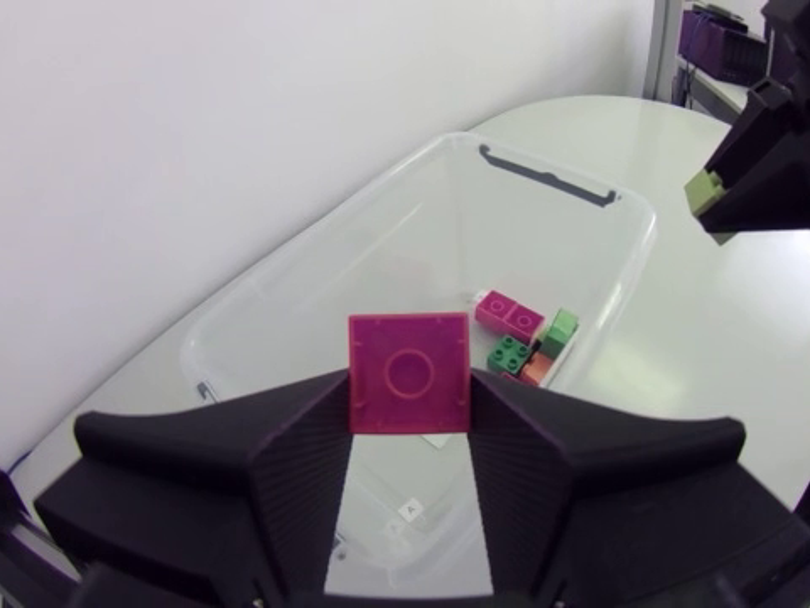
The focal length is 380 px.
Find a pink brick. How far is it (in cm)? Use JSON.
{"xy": [412, 372], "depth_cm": 10.3}
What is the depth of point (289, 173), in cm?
48.8
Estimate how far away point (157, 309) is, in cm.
43.4
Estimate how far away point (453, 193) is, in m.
0.342
